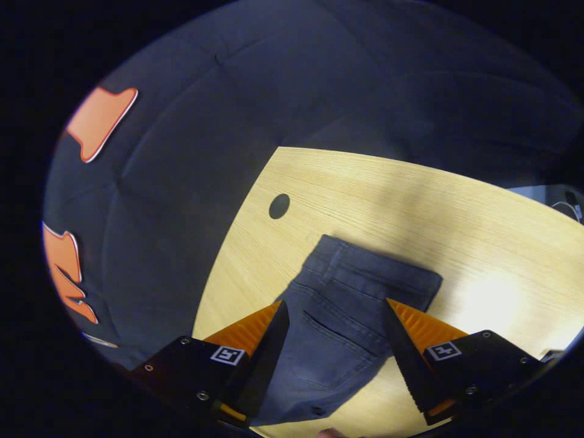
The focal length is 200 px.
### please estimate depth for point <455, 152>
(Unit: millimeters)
557 millimeters.

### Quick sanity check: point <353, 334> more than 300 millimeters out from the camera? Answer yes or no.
No.

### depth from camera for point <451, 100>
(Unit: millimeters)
340 millimeters.

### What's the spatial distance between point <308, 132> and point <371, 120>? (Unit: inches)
8.6 inches.

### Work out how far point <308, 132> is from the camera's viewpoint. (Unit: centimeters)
50.8 centimeters.

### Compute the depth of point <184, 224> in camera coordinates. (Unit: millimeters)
413 millimeters.

